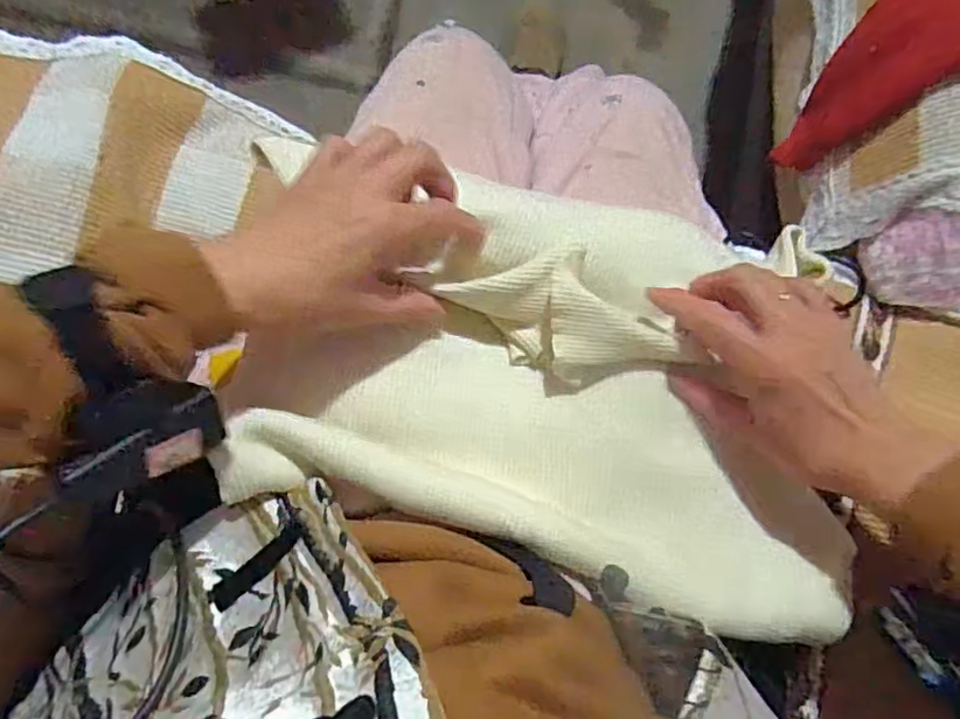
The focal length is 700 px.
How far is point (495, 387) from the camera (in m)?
0.368
